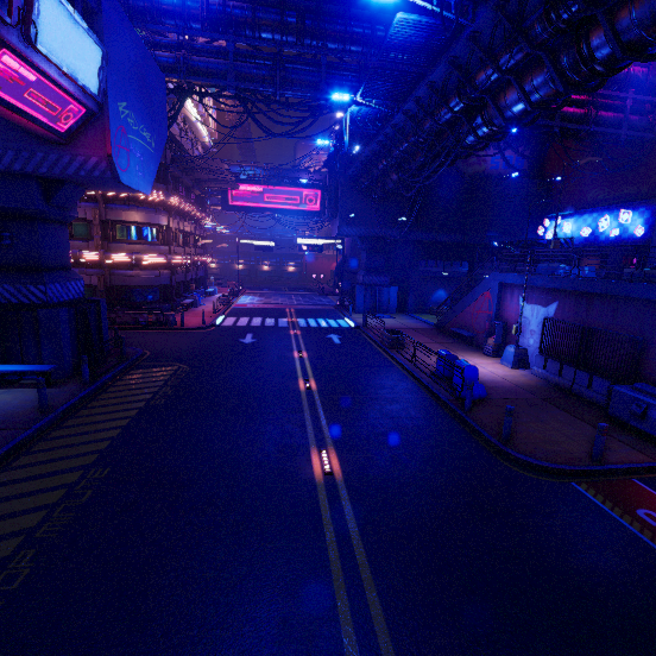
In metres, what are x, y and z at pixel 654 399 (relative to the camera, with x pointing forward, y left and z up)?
(10.94, -9.83, -2.17)

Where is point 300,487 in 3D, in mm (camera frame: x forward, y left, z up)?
(8697, 622, -3677)

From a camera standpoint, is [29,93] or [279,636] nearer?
[279,636]

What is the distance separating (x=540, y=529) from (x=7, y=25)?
15.4 metres

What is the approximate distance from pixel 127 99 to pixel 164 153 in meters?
17.2

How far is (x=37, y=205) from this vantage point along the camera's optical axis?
14.4m

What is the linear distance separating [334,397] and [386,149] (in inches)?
641

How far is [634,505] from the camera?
8.23 meters

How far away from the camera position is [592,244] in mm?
30268

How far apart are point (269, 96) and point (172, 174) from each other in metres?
15.0

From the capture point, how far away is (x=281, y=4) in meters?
20.9

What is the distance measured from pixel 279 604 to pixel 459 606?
109 inches

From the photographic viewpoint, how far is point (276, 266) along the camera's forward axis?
76719mm

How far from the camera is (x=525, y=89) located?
12.4 meters

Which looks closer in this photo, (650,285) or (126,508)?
(126,508)

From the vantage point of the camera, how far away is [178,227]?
34.8 m

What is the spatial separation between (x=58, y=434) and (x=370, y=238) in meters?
29.5

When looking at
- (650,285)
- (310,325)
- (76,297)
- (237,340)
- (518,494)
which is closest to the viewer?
(518,494)

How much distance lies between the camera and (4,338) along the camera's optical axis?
14.6 meters

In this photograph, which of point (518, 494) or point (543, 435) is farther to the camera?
point (543, 435)

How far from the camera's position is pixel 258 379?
1631cm

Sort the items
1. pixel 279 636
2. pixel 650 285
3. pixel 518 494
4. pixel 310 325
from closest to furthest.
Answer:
pixel 279 636, pixel 518 494, pixel 650 285, pixel 310 325

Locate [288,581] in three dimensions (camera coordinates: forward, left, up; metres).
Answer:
(6.15, 0.63, -4.13)
